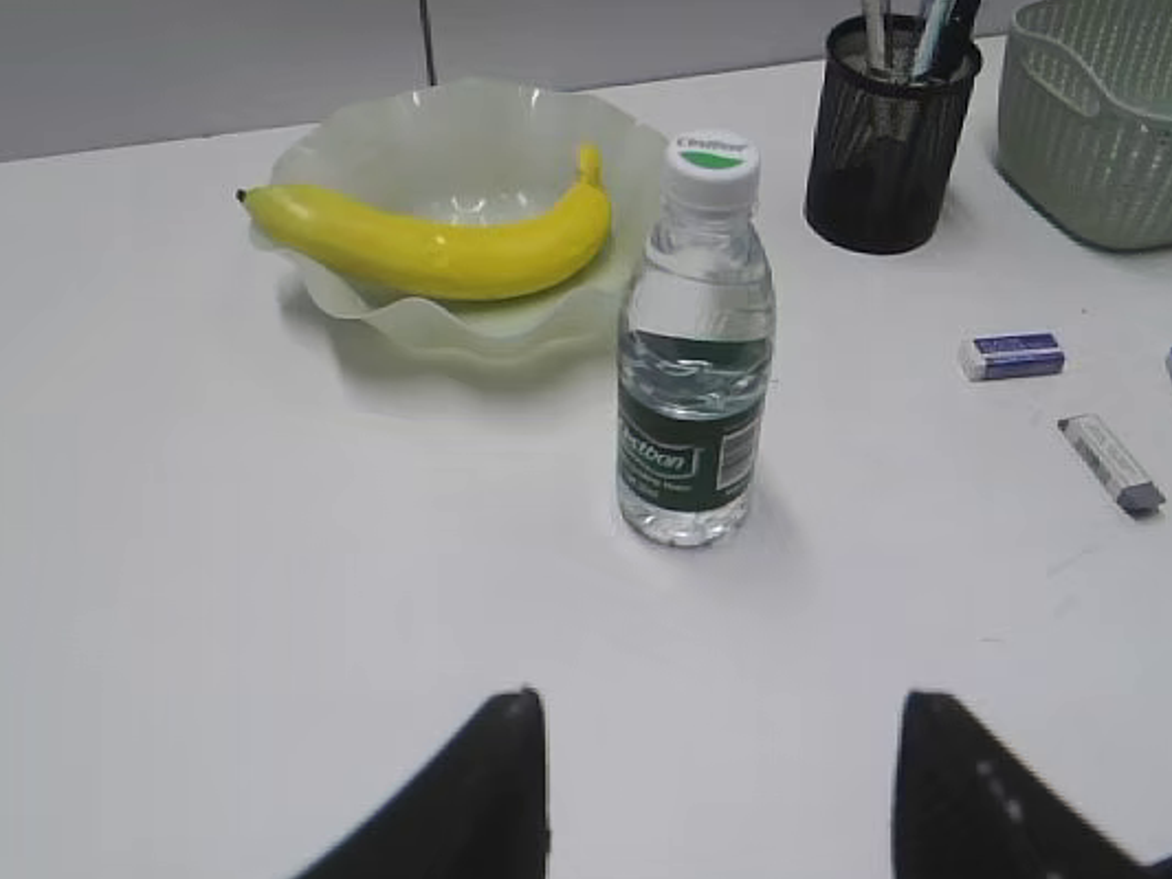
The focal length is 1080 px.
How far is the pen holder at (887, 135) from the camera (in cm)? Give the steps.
Actual size ~ 7.3 cm
Opposite edges: (817, 128), (954, 148)
Size in the image = sqrt((954 - 817)**2 + (148 - 128)**2) = 138 px
Depth = focal length * actual size / size in the image = 1080 * 7.3 / 138 = 57.1 cm
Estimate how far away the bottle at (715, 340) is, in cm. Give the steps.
Actual size ~ 5.4 cm
Opposite edges: (620, 332), (772, 345)
Size in the image = sqrt((772 - 620)**2 + (345 - 332)**2) = 153 px
Depth = focal length * actual size / size in the image = 1080 * 5.4 / 153 = 38.1 cm
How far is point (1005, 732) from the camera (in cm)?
40.5
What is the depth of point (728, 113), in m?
0.708
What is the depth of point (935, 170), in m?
0.583
